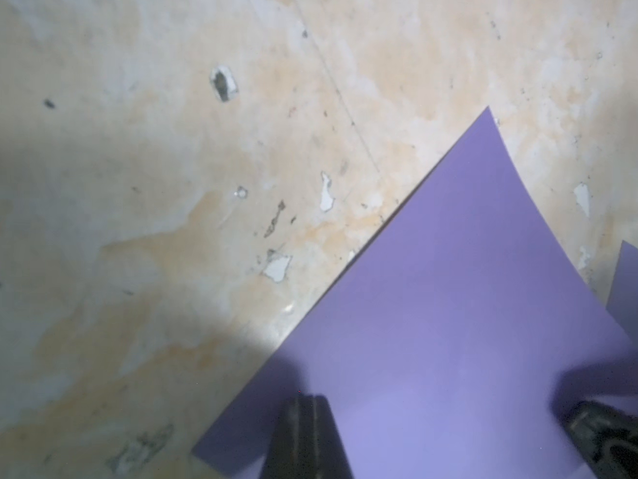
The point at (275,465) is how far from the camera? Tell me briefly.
70 millimetres.
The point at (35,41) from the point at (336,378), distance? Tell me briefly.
Close to 105 millimetres.
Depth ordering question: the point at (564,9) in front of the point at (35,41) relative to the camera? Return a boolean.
False
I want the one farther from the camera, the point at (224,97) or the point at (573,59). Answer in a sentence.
The point at (573,59) lies farther out.
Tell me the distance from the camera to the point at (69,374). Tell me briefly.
72 millimetres.
